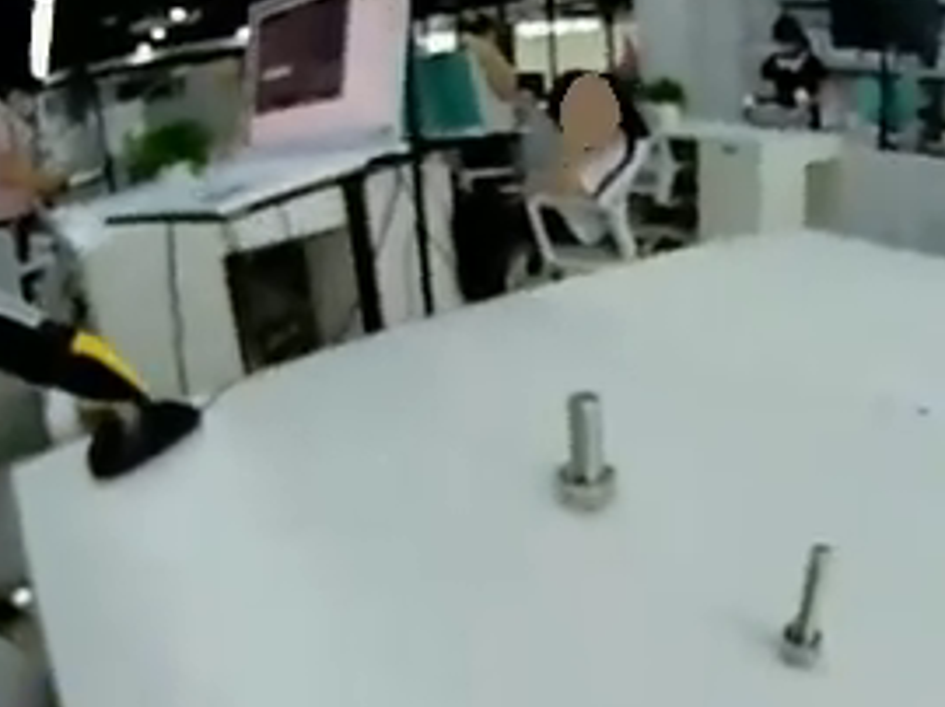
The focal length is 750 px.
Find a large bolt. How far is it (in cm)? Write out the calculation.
Pixel: (586, 481)
Edge pixels: (586, 393), (586, 509)
Span in the image = 509 − 393 = 116 px
Physical span ≈ 6.7 cm
Depth = focal length × physical span ÷ span in the image = 750 × 6.7 ÷ 116 = 43.3 cm
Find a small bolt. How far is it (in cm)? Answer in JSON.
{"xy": [803, 638], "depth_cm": 29.4}
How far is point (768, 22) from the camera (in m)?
3.864
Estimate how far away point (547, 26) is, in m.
4.554
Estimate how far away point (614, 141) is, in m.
2.089
